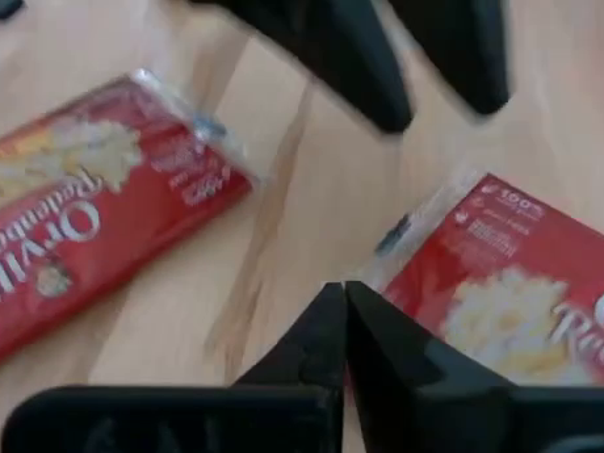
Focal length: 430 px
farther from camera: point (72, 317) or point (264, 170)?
Point (264, 170) is further.

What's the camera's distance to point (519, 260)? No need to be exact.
Somewhere near 140 mm.

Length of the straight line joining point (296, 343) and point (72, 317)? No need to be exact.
Around 108 mm.

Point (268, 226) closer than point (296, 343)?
No

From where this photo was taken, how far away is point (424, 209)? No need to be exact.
Close to 168 mm.

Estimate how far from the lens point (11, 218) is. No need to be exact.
Around 157 mm.

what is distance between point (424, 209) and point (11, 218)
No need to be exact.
approx 158 mm

